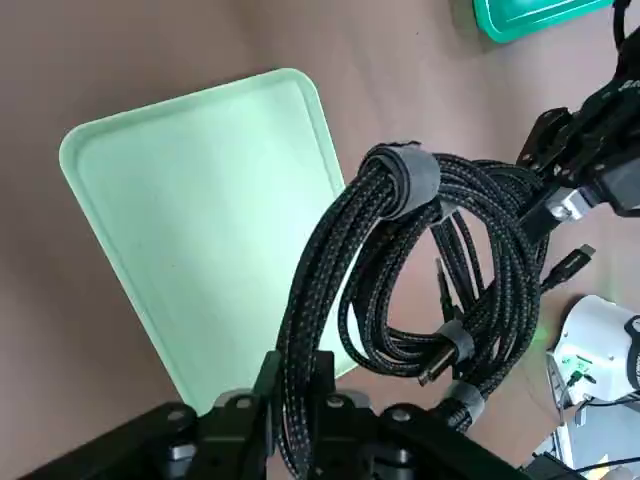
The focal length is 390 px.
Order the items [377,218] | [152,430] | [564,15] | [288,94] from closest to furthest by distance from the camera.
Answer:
[152,430] < [377,218] < [288,94] < [564,15]

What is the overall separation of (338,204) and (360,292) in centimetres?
4.3

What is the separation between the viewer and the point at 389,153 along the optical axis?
14.5 cm

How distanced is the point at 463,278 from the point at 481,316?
0.074 ft

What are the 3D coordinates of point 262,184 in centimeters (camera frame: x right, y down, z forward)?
(-6.7, -6.9, 43.7)

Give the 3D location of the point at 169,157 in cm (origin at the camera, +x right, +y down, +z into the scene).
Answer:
(-15.4, -8.9, 39.1)

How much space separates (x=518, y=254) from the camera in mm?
194

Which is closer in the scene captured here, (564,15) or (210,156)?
(210,156)

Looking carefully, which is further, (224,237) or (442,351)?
(224,237)

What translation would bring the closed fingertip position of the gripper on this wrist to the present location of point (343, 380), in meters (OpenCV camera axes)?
(0.038, 0.135, 0.376)

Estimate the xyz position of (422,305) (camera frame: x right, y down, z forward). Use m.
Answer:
(0.149, 0.089, 0.574)

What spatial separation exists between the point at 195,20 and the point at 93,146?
159 millimetres

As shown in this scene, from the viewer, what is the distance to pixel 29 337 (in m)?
0.363

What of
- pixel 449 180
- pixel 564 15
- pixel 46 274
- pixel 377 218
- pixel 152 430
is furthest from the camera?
pixel 564 15

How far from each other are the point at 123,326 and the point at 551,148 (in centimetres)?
42.4

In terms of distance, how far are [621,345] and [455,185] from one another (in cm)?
73.3

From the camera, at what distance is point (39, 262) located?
357 mm

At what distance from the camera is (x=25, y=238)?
0.349 m

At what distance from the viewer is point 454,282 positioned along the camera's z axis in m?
0.219

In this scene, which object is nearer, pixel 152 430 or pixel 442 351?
pixel 152 430

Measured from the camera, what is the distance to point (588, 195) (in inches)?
10.24

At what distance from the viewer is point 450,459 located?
8.5 cm

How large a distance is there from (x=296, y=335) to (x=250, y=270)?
1.040ft

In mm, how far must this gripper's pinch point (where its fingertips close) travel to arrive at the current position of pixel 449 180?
102

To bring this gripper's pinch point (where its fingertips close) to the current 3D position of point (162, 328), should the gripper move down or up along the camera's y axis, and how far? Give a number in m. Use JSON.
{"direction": "down", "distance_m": 0.038}

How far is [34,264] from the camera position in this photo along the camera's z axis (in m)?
0.355

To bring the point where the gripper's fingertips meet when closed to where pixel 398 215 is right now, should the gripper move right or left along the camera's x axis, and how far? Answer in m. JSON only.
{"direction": "right", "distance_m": 0.038}
